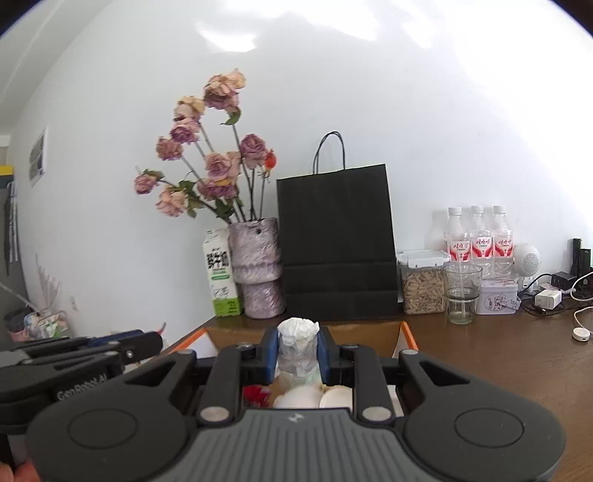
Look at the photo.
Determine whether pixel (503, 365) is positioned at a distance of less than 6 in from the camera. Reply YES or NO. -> NO
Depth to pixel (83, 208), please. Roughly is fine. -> 39 in
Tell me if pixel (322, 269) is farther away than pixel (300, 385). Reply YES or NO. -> YES
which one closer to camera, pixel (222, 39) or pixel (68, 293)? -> pixel (222, 39)
